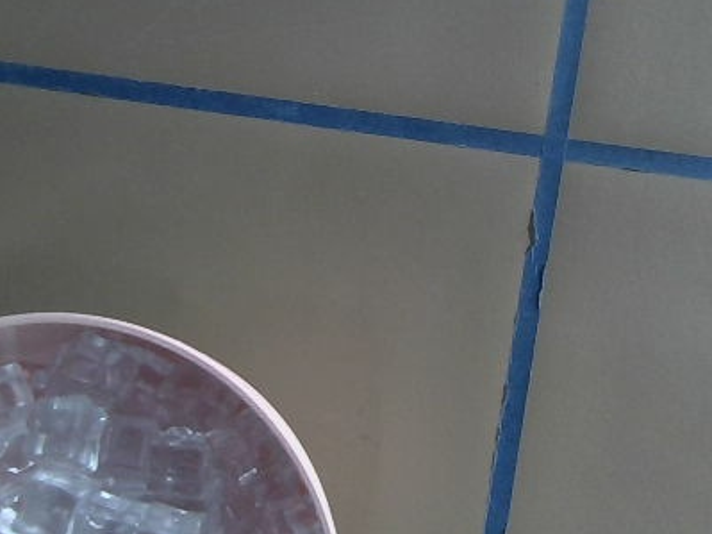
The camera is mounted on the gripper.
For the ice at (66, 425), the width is 1.1 in.
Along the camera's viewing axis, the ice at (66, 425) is 12.4 in out.
